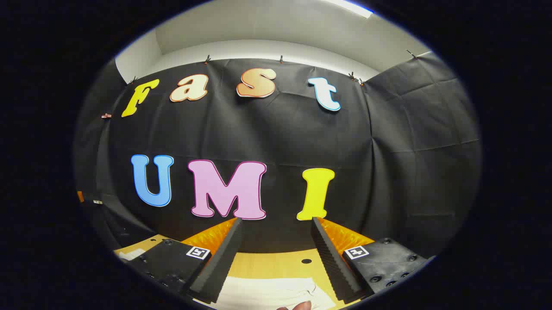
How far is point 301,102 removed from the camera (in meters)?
0.654

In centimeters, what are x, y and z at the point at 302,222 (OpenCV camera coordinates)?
(13.2, 36.5, 61.1)

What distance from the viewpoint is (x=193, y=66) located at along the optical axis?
0.567 meters

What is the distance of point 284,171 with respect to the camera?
59.3 centimetres

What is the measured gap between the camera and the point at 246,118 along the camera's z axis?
59.5 cm

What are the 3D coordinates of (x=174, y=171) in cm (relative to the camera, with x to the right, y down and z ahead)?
(-45.0, 6.3, 48.2)

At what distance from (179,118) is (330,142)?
77.7 cm

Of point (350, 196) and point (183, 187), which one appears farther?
point (350, 196)

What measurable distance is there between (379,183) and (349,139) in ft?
1.195

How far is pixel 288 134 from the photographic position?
0.609 metres

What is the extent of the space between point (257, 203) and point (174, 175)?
1.306 feet

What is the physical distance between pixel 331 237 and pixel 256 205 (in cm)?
50.0

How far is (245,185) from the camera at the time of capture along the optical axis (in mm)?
545

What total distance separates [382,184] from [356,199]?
19.8 cm

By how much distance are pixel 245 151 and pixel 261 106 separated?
0.254 metres

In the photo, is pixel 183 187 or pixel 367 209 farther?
pixel 367 209

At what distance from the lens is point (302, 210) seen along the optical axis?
59.5cm

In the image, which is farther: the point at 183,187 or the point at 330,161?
the point at 330,161

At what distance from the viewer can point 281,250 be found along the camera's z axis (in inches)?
23.67

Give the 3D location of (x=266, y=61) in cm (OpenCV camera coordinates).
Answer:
(-6.2, -70.5, 67.2)

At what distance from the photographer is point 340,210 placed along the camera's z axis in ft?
2.110
